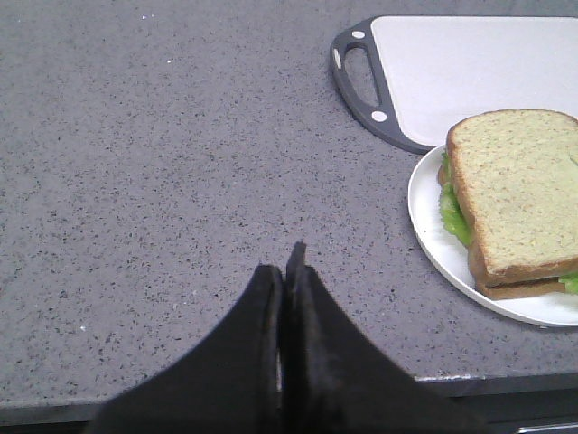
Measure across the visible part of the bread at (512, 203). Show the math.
Actual size ≈ 15.0 cm
Endpoints: (512, 109), (512, 297)
Apparent size = 297 - 109 = 188 px
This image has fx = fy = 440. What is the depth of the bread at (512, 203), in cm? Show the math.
Distance = focal length × actual size / apparent size = 440 × 15.0 / 188 = 35.1 cm
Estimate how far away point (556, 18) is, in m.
0.58
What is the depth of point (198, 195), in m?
0.38
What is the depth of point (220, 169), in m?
0.40
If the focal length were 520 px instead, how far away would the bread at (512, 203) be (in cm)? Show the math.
Distance = focal length × actual size / apparent size = 520 × 15.0 / 188 = 41.5 cm
